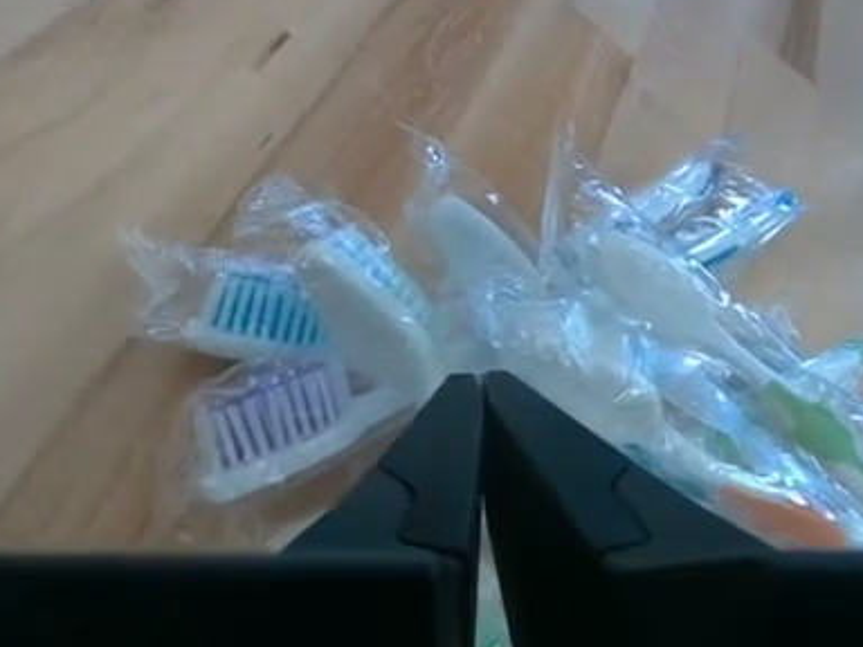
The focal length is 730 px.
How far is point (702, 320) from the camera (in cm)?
13.7
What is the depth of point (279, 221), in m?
0.16
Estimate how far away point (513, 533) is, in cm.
8.3
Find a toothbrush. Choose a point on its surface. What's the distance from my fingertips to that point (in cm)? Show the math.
Where the fingertips would meet: pixel (485, 401), depth ~ 11.0 cm
Toothbrush: pixel (275, 423), depth ~ 12.4 cm
Ahead = object depth - fingertip depth = 12.4 - 11.0 = 1.4 cm
Right of the fingertips ~ -3.4 cm
Down from the fingertips ~ 0.6 cm
Total distance = sqrt(ahead**2 + right**2 + down**2) = sqrt(1.4**2 + (-3.4)**2 + 0.6**2) = 3.7 cm
